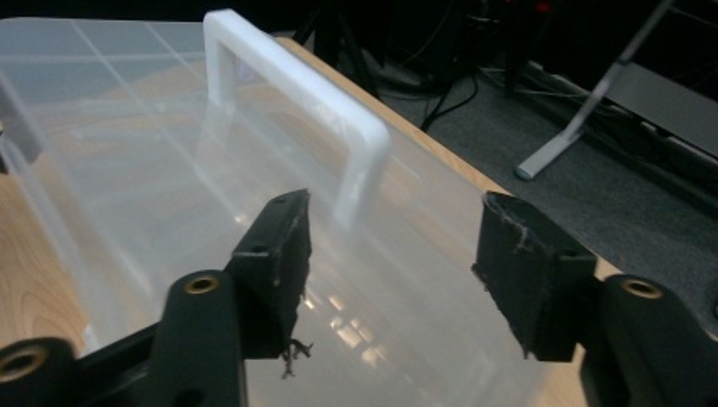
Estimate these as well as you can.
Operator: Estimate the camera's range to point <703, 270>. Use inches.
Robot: Somewhere near 49.1 in.
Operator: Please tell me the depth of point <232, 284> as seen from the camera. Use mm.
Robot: Somewhere near 68 mm.
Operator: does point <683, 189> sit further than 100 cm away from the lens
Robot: yes
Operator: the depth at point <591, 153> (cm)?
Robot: Depth: 156.9 cm.
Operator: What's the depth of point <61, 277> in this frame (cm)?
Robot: Its depth is about 32.9 cm.
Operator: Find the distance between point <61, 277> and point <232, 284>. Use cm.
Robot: About 36.1 cm apart.
